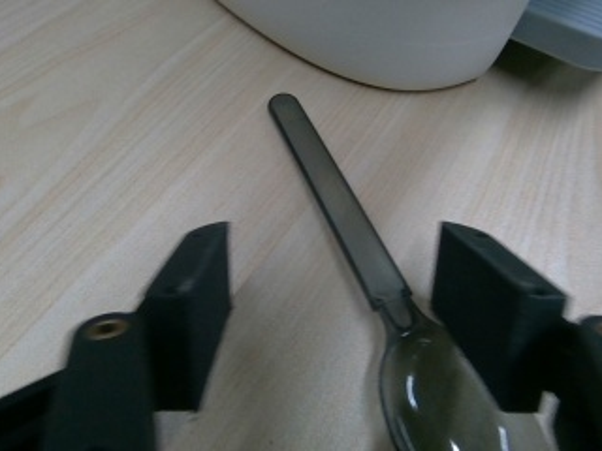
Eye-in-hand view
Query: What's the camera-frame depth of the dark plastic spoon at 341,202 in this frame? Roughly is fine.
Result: 5 in.
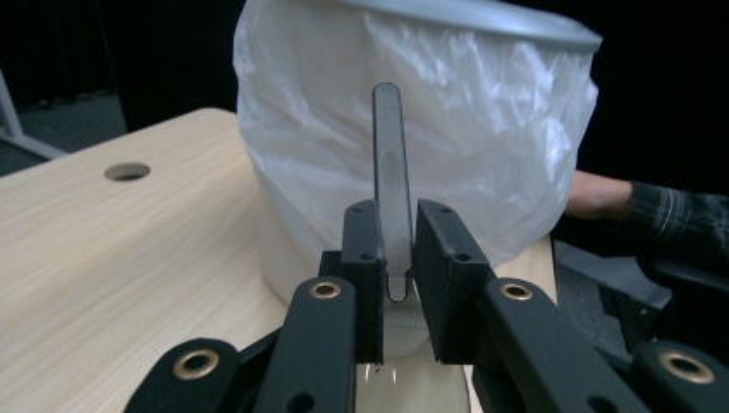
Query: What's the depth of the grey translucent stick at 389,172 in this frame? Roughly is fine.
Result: 4 in.
